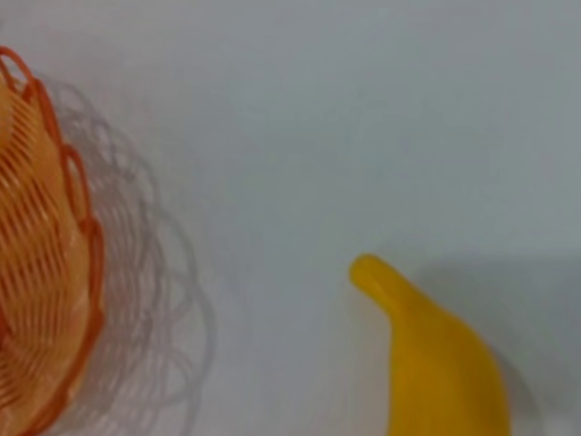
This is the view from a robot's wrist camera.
**Question:** Distance of pixel [345, 56] from the lens?
**Answer:** approximately 297 mm

**Question:** How far away does pixel [522, 393] sit from the point where this was shot?
**Answer:** approximately 226 mm

**Question:** How far is pixel [260, 253] from pixel [139, 139]?
**Answer:** approximately 79 mm

**Question:** Would you say pixel [260, 253] lies more than 100 mm from where the camera is? (yes/no)
**Answer:** yes

